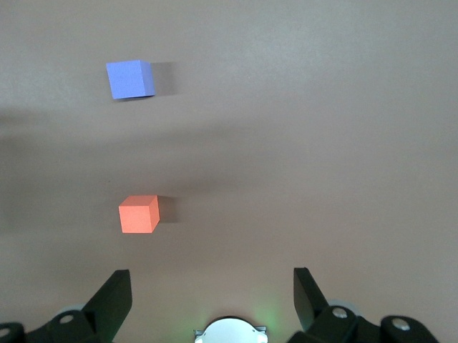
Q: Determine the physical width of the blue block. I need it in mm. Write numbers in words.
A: seventy-eight millimetres
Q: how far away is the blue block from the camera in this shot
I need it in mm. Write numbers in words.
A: four hundred sixty-nine millimetres
